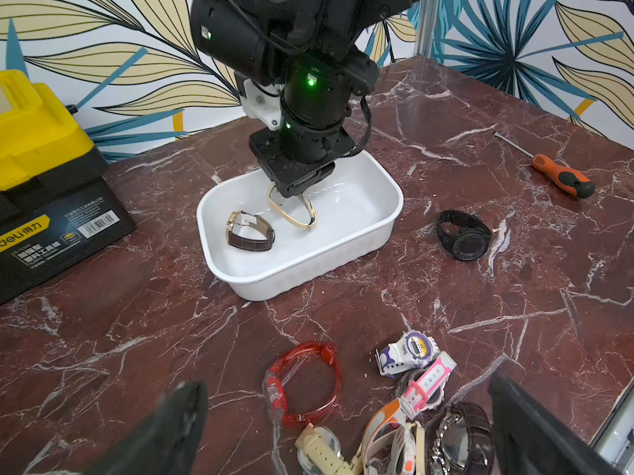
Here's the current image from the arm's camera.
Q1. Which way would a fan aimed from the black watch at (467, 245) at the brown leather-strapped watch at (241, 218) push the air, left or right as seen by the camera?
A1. left

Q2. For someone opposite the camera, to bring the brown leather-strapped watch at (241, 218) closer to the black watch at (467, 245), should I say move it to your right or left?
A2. left

